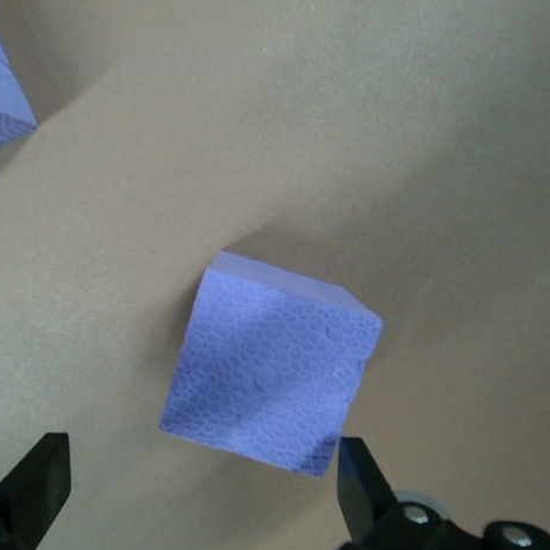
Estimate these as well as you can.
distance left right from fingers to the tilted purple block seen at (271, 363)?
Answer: Right by 2.3 cm.
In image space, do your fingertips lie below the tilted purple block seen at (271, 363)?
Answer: Yes.
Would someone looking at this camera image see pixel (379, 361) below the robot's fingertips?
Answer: No.
